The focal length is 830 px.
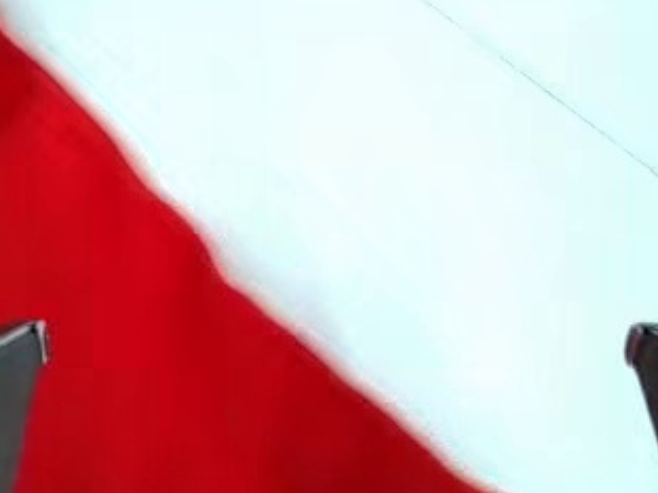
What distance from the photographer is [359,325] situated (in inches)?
6.87

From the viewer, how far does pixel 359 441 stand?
0.505 ft

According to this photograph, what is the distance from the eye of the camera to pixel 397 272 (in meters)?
0.19

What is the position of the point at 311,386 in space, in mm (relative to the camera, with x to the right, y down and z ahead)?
(-4, 28, 163)

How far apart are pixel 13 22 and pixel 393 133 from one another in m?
0.10

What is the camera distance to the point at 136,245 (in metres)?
0.18

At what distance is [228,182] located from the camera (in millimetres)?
193

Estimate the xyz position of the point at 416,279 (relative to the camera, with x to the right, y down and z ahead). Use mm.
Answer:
(19, 7, 188)

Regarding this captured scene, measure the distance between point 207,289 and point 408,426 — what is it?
5.1 cm

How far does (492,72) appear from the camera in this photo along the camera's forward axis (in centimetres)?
23.8

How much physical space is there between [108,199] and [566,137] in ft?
0.41

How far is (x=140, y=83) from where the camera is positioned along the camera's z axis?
0.21 m

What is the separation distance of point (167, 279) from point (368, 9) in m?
0.11

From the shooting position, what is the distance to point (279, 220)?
18.9 cm

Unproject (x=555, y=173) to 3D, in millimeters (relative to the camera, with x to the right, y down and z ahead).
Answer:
(59, -19, 222)

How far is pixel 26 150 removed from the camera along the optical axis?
187 mm
